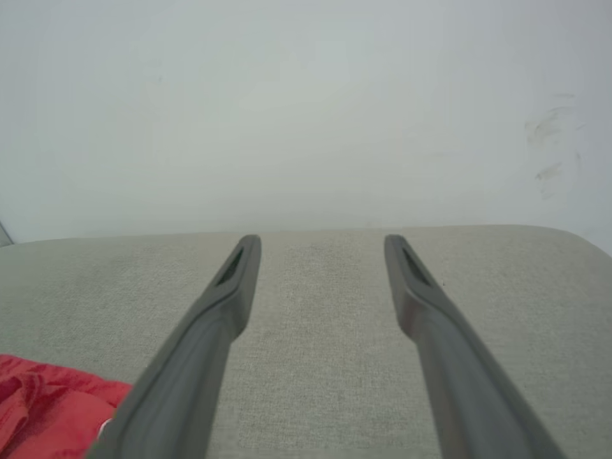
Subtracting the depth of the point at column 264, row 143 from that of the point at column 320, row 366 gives -37.6 cm.
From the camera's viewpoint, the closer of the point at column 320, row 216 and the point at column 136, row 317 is the point at column 136, row 317.
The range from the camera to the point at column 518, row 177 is 59.4 cm.
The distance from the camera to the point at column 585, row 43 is 47.8 cm.
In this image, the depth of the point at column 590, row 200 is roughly 58.9 cm.
